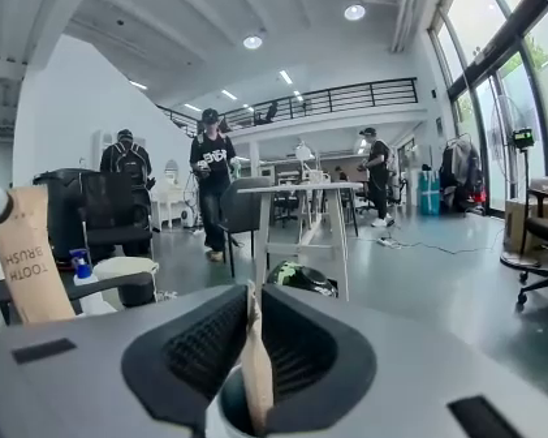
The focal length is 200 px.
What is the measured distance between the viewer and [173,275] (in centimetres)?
159.7

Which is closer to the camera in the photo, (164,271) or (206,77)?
(164,271)

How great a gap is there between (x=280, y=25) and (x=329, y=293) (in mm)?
6884

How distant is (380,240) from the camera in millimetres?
2221

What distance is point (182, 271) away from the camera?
1697 millimetres

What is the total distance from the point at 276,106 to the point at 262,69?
1321 mm

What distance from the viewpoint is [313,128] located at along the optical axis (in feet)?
17.290

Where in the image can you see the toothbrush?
(257,366)

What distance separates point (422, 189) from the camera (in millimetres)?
3496

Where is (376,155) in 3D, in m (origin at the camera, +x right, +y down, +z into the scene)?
(1.566, -0.909, 2.723)

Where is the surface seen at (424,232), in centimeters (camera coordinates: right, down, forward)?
(201.8, 23.1, 235.2)

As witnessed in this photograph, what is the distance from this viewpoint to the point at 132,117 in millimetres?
2994

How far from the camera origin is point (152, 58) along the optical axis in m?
4.776

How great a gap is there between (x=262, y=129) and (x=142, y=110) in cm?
359.2

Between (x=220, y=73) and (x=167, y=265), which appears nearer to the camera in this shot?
(x=167, y=265)

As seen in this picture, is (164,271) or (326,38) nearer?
(164,271)

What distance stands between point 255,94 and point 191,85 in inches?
98.57

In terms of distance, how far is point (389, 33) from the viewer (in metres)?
3.745
